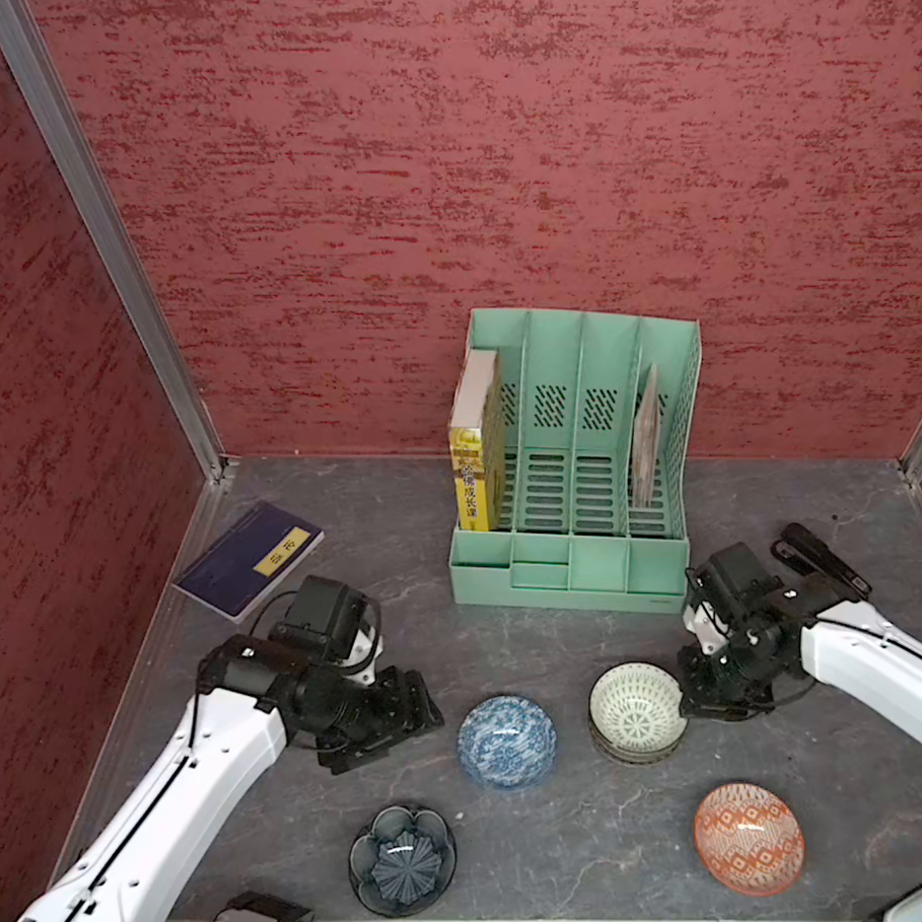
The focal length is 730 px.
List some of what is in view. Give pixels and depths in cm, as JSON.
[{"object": "dark flower pattern bowl", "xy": [402, 860], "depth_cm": 82.3}, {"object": "orange patterned bowl", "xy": [751, 840], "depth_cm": 84.0}, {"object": "navy blue notebook", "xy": [242, 562], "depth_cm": 109.2}, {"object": "green desk file organizer", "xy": [596, 409], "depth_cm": 118.2}, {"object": "pink thin book", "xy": [647, 416], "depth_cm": 103.0}, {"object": "yellow book", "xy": [476, 421], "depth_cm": 90.2}]
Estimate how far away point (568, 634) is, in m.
1.028
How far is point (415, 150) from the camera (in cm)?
87.7
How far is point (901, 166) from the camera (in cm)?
89.3
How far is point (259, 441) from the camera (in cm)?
124.2
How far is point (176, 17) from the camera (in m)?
0.772
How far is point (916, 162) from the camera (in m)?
0.888
